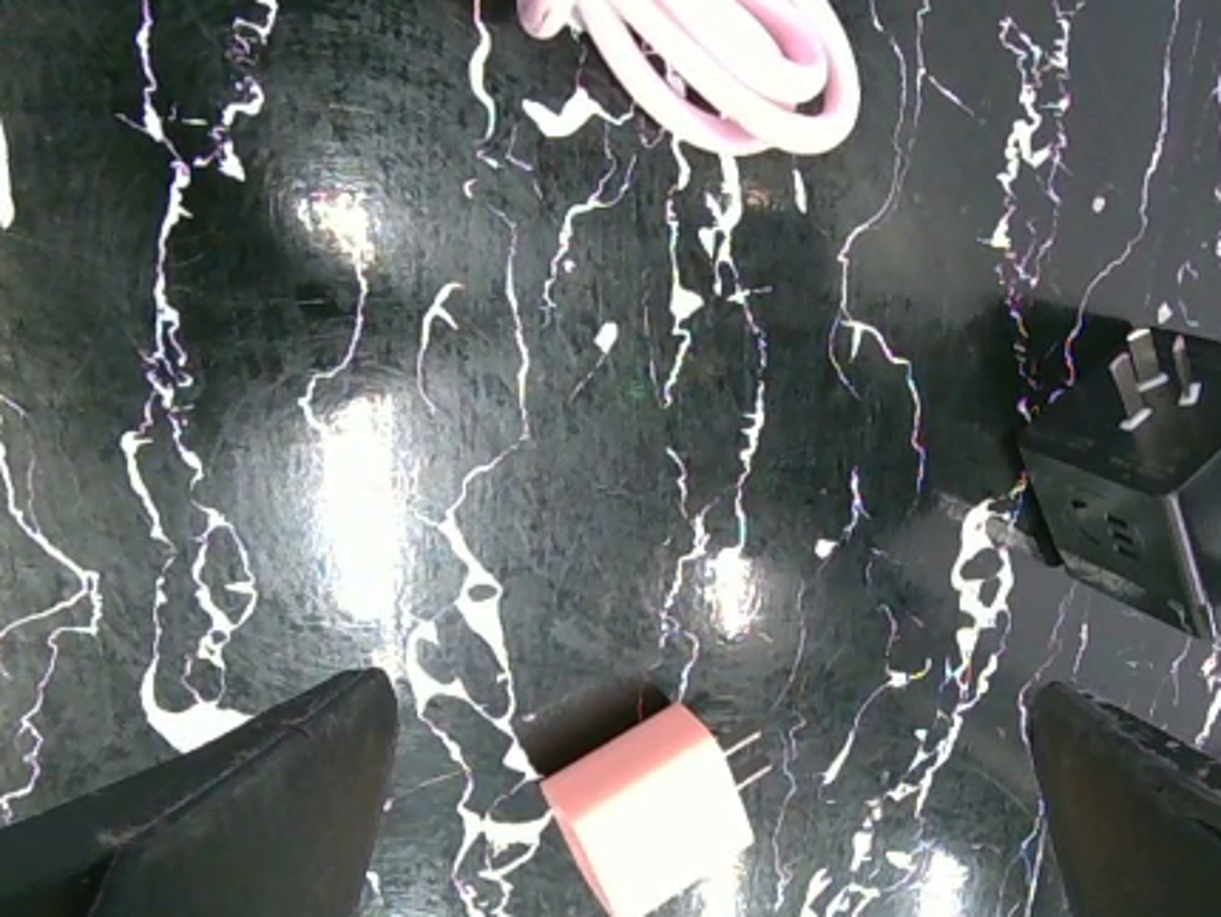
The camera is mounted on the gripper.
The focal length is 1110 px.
direction to move the small pink-and-white block @ (651, 816) to reach the black socket cube @ (1174, 467), left or right: right
In this shot, the vertical image direction of the black socket cube @ (1174, 467) with respect to the small pink-and-white block @ (651, 816) is up.
